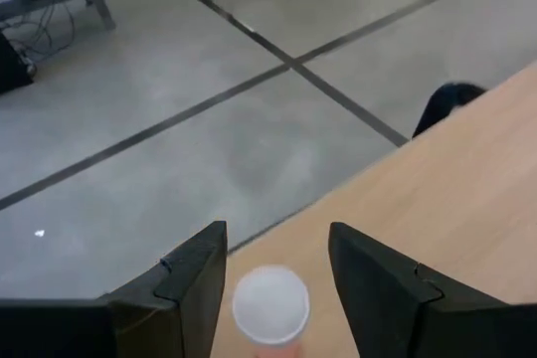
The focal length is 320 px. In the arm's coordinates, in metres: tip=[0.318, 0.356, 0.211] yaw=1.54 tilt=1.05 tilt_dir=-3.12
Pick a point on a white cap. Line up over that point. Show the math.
White cap: pixel (270, 304)
Where the gripper would land: (288, 307)
Error right in the picture ≈ -0.005 m
Error up in the picture ≈ -0.017 m
Picture right, in the arm's axes = (cos(yaw), sin(yaw)) = (cos(1.54), sin(1.54)) = (0.031, 1.000)
Picture up, in the arm's axes = (-sin(yaw), cos(yaw)) = (-1.000, 0.031)
Move = error right × picture right + error up × picture up = -0.005 × (0.031, 1.000) + (-0.017) × (-1.000, 0.031) = (0.017, -0.006) m
New position = tip + move = (0.318, 0.356) + (0.017, -0.006) = (0.335, 0.350) m
Distance to move = √(0.017² + (-0.006)²) = 0.018 m
Lined up before moving (within 0.02 m)? 0.018 < 0.02, so yes
